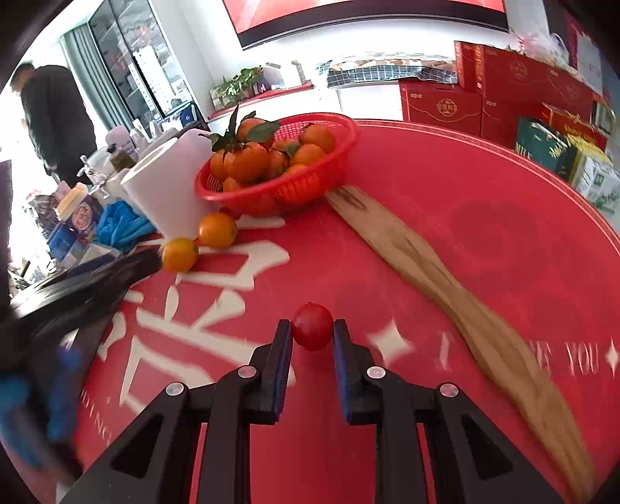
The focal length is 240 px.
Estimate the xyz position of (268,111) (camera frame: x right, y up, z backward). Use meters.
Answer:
(-0.316, 1.097, -1.442)

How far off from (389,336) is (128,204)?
0.38 metres

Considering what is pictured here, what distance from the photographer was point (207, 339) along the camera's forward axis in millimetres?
159

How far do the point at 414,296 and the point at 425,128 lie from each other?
0.864 feet

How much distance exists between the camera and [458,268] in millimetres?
139

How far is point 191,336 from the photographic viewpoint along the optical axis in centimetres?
16.4

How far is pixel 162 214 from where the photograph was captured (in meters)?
0.21

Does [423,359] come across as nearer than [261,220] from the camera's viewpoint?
Yes

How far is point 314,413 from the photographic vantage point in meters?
0.11

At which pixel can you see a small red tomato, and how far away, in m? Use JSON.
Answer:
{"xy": [312, 327], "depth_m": 0.110}

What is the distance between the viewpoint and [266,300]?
166 millimetres

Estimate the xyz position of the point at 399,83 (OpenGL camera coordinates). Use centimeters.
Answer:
(47.6, 99.1, -96.1)

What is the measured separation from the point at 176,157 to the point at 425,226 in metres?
0.23

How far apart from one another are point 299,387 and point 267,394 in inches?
2.47

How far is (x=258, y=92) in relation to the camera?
58.74 inches

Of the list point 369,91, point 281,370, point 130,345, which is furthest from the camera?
point 369,91

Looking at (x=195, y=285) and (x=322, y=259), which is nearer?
(x=322, y=259)

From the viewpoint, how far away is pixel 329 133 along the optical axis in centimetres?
22.6
